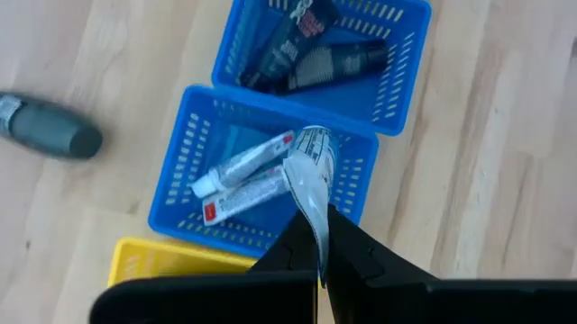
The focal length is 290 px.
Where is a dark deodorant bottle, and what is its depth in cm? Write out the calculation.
Pixel: (335, 63)
Endpoints: (290, 73), (387, 52)
Apparent size = √((387 - 290)² + (73 - 52)²) = 99 px
Real size ≈ 8.7 cm
Depth = focal length · real size / apparent size = 290 · 8.7 / 99 = 25.5 cm
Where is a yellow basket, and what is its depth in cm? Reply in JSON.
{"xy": [147, 259], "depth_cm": 24.7}
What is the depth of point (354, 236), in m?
0.079
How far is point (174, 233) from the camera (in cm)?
21.2
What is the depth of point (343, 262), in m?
0.074
